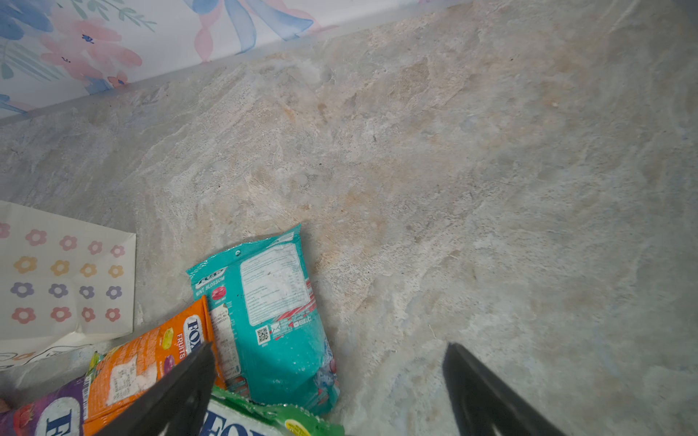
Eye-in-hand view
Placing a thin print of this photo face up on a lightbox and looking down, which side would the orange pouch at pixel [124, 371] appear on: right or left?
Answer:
left
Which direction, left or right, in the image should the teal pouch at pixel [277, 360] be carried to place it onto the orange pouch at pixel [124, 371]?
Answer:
left
